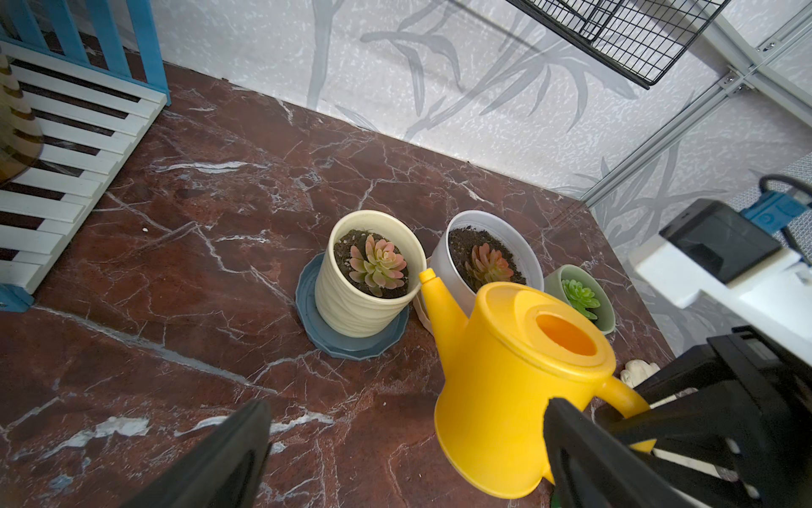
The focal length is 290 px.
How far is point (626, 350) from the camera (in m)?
0.544
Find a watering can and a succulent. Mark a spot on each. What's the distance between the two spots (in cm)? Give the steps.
Watering can: at (528, 353), depth ≈ 16.9 cm
Succulent: at (582, 299), depth ≈ 41.0 cm
Difference across the image ≈ 18.2 cm
Depth difference = 41.0 − 16.9 = 24.1 cm
Distance = √(difference across the image² + depth difference²) = √(18.2² + 24.1²) = 30.2 cm
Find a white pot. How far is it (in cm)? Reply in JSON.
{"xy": [356, 313], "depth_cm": 27.0}
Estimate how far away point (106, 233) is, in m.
0.282
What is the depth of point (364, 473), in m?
0.267
